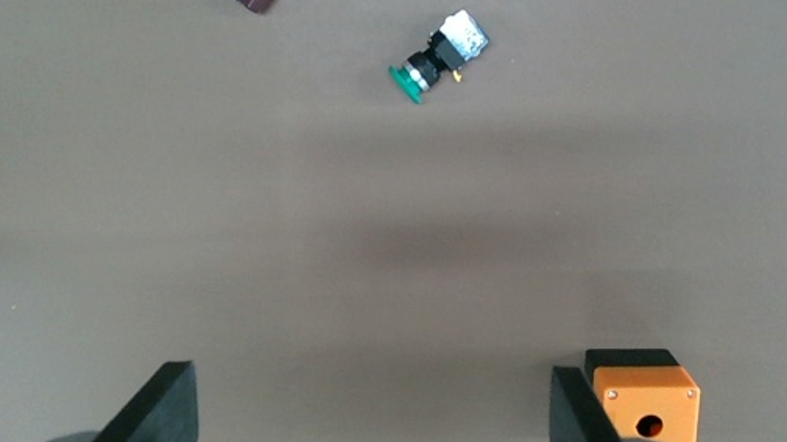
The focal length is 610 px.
Query: If I'm the end effector, what's the offset to the orange box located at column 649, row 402 from my fingertips in metres? A rough figure will do.
Result: right by 0.20 / down by 0.17 / forward by 0.30
